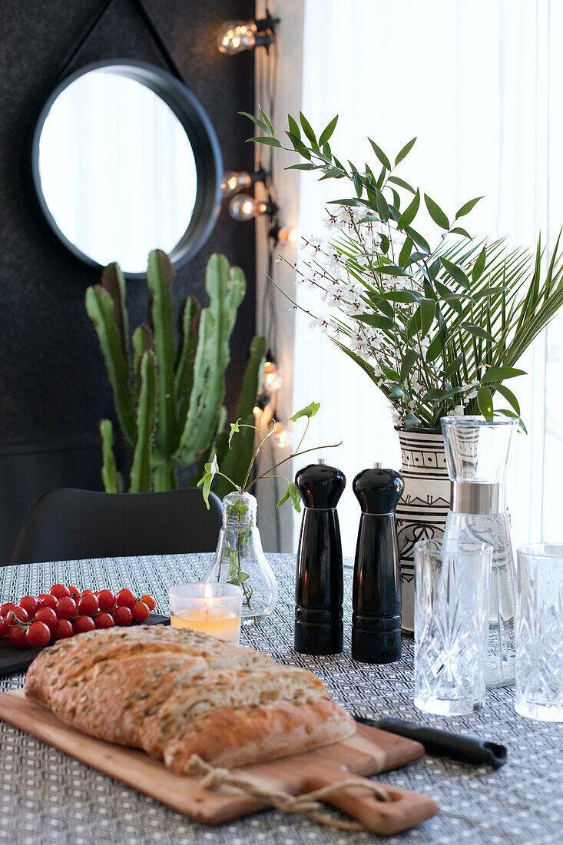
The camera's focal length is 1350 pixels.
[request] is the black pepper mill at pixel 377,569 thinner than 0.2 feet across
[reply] Yep
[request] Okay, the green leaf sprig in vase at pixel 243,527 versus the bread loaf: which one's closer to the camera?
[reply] The bread loaf
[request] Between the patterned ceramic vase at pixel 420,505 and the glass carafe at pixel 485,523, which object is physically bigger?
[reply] The glass carafe
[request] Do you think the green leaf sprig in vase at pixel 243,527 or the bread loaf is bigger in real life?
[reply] The bread loaf
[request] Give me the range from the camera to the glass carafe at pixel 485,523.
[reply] 4.5 feet
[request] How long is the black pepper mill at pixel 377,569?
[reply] 0.7 feet
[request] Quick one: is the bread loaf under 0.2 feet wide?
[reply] Nope
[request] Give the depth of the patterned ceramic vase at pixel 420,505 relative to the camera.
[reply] 5.0 feet
